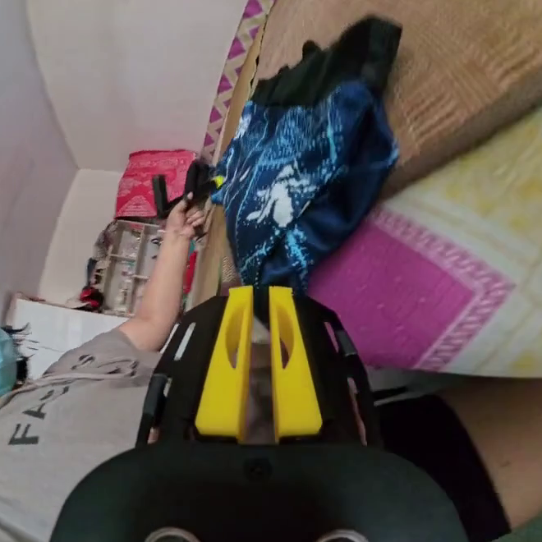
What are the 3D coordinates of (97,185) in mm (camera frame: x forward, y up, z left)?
(3034, 1447, 2780)

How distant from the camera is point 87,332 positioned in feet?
6.74

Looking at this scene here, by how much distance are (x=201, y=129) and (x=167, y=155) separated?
68.4 cm

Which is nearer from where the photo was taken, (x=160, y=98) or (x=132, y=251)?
(x=160, y=98)

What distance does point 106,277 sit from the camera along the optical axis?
2.64 meters

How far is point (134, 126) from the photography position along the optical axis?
231.1cm

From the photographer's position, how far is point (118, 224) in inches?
109.95

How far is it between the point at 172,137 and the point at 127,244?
1.55 m

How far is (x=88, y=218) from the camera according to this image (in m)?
2.92

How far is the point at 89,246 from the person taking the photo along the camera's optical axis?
9.408 ft

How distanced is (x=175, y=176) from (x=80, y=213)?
1.75 metres

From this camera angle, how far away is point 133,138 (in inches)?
99.27

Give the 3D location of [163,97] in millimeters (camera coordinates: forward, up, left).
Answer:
(1958, 1871, 1114)

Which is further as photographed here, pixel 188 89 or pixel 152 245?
pixel 152 245

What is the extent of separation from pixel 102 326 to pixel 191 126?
252.1cm

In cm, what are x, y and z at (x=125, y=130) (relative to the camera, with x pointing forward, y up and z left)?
(236.5, 183.5, 183.8)

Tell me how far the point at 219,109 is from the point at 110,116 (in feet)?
4.48

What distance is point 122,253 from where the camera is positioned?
285.2cm

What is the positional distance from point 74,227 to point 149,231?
1.34 m

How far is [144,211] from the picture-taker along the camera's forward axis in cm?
269.6

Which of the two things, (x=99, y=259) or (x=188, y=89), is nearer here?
(x=188, y=89)
